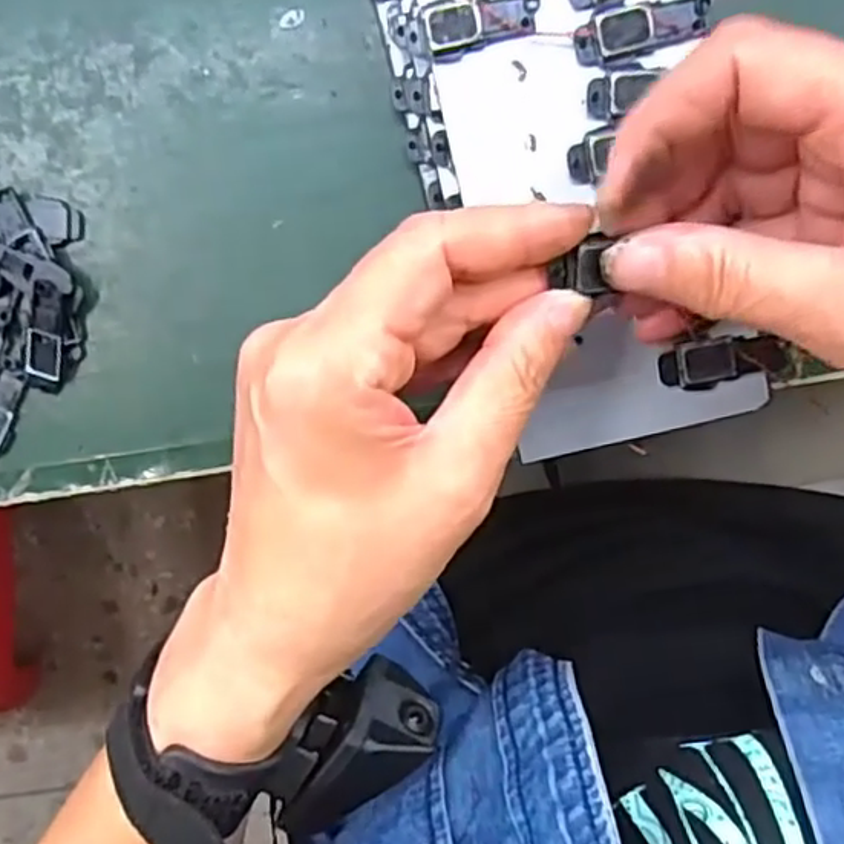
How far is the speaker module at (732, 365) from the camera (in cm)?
27.4
